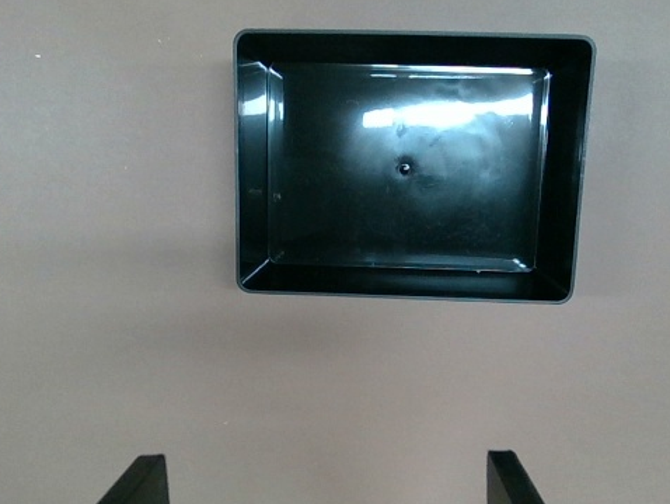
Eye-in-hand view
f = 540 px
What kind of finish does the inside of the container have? It is smooth and glossy, with bright white reflections and a small round mark near the middle.
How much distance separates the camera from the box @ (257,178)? about 584 millimeters
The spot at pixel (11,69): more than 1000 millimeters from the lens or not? no
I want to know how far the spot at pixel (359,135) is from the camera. about 598 millimeters
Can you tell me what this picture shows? An empty black rectangular tray sits on a plain, light brownish-grey surface, with the tips of two dark gripper fingers at the bottom edge.
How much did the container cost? I can't tell from the photo.
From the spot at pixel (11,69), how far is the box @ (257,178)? about 308 millimeters
